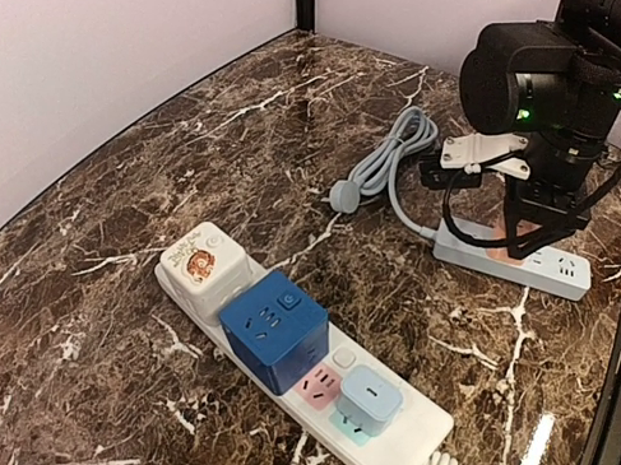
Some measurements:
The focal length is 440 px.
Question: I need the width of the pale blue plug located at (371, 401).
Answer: about 4.3 centimetres

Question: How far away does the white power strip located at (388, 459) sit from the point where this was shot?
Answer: about 30.1 centimetres

